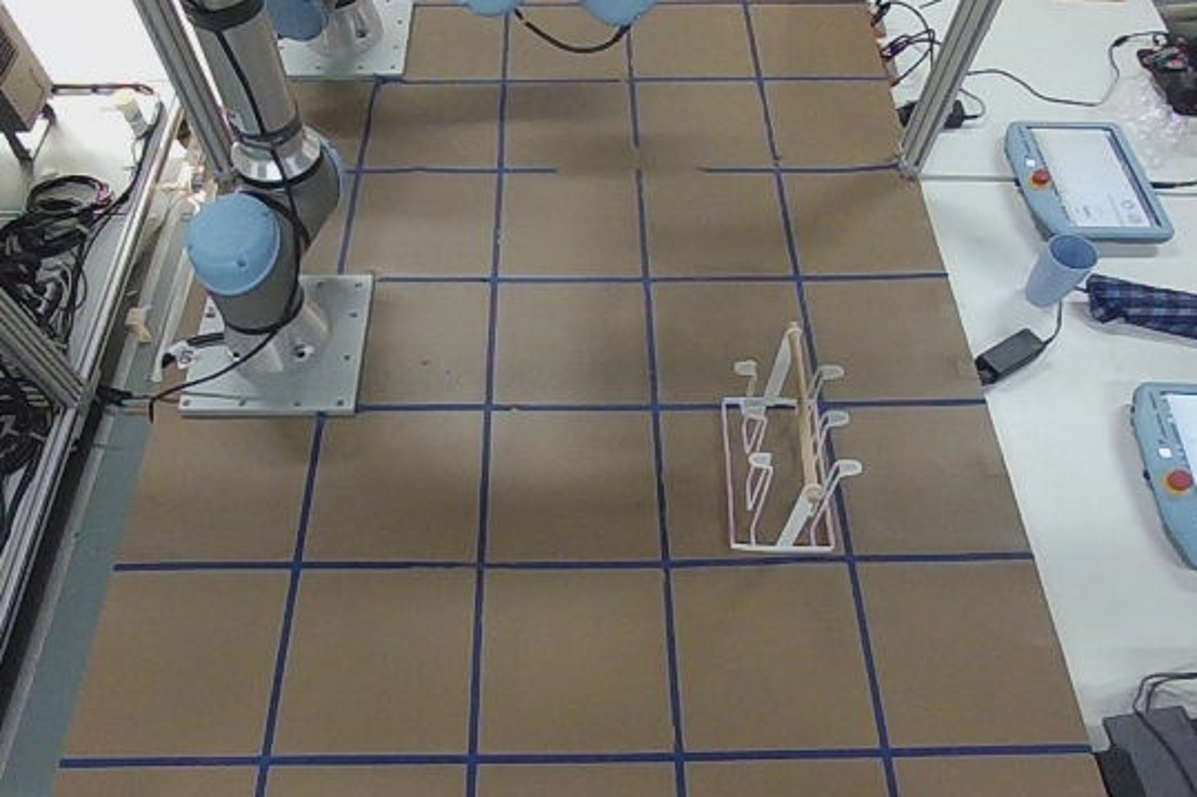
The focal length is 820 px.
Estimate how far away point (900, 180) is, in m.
1.397
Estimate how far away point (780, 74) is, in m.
1.557
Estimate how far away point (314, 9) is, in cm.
133.8
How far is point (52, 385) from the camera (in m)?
1.907
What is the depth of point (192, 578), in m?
1.056
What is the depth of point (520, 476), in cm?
113.0
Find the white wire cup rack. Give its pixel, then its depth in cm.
(780, 476), 111.8 cm
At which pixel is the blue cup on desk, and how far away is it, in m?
(1064, 260), 1.304 m
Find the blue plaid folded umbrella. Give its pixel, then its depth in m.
(1111, 298), 1.331 m
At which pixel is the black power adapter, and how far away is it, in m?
(996, 360), 1.285 m
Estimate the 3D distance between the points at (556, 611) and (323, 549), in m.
0.319
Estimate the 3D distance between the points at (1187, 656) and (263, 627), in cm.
119.6
